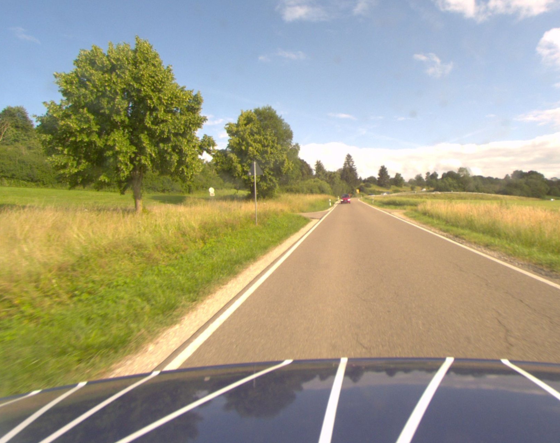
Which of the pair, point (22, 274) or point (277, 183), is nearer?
point (22, 274)

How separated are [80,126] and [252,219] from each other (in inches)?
363

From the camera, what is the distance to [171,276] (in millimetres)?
7408

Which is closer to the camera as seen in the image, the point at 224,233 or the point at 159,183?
the point at 224,233

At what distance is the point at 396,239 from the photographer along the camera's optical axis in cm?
1073

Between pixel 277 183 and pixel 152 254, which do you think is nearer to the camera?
pixel 152 254

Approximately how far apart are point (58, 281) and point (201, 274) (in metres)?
2.32

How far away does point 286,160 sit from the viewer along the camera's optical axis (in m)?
36.7

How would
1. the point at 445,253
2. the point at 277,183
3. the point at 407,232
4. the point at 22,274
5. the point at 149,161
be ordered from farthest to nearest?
1. the point at 277,183
2. the point at 149,161
3. the point at 407,232
4. the point at 445,253
5. the point at 22,274

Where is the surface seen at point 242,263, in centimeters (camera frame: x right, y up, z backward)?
(-80, -102, -811)

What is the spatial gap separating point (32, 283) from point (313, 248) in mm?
6663

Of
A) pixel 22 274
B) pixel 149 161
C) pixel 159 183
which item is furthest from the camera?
pixel 159 183

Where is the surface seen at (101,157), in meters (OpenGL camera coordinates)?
(-9.17, 3.49, -18.94)

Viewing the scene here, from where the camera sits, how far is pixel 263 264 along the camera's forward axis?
28.1ft

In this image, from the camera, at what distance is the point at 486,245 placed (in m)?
8.20

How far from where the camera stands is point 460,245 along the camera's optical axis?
917cm

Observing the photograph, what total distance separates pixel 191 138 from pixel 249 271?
1257 centimetres

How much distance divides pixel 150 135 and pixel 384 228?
47.0 feet

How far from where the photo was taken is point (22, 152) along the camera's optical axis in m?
55.4

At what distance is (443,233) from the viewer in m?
11.6

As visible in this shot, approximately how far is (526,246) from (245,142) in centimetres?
3342

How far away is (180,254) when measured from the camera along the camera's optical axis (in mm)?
9077

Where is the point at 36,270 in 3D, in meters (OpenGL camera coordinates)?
(-4.37, -0.87, -7.00)
